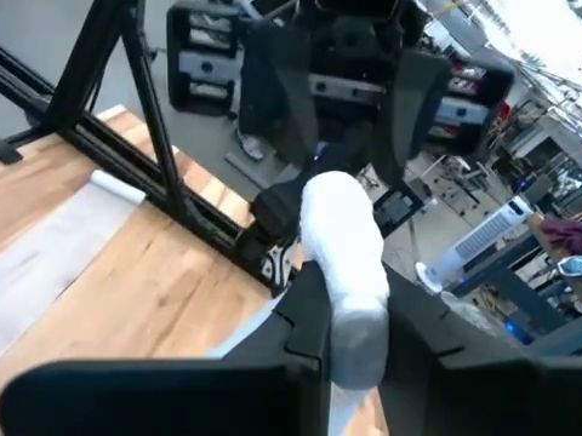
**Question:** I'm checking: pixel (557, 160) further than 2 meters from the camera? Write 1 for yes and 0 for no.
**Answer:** 1

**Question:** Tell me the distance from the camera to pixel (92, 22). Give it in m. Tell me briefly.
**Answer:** From the lens, pixel (92, 22) is about 0.52 meters away.

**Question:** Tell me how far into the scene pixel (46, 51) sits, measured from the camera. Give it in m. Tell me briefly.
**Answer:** The photo places pixel (46, 51) at a depth of 1.95 meters.

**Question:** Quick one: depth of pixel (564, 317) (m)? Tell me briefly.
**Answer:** From the lens, pixel (564, 317) is about 1.90 meters away.

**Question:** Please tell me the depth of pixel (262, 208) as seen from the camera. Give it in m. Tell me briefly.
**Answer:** The photo places pixel (262, 208) at a depth of 0.63 meters.

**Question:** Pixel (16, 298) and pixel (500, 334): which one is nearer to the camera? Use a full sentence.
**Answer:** Between pixel (16, 298) and pixel (500, 334), the one that comes first in depth is pixel (16, 298).

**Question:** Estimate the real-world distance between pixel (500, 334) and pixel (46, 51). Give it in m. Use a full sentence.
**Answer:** A straight line from pixel (500, 334) to pixel (46, 51) would be 2.55 meters long.

